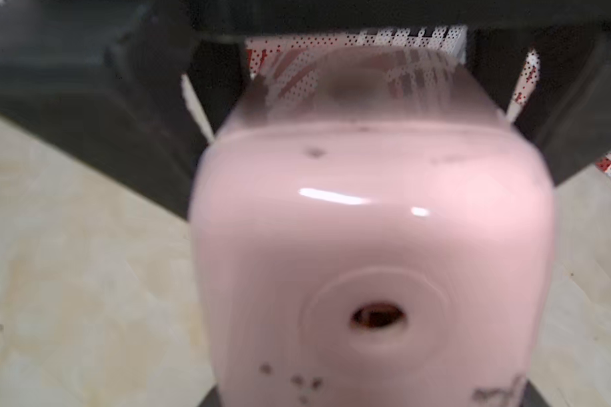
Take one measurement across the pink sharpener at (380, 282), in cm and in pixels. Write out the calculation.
Physical size ≈ 5.0 cm
Endpoints: (200, 298), (551, 268)
Size in pixels = √((551 − 200)² + (298 − 268)²) = 352 px
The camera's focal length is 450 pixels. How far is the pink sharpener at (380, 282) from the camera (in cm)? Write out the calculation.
Distance from the camera = focal length × physical size ÷ size in pixels = 450 × 5.0 ÷ 352 = 6.4 cm
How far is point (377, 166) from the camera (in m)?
0.060
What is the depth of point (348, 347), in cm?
6.5
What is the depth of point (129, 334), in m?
0.228
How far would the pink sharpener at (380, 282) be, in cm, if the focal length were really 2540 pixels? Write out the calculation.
Distance from the camera = focal length × physical size ÷ size in pixels = 2540 × 5.0 ÷ 352 = 36.1 cm
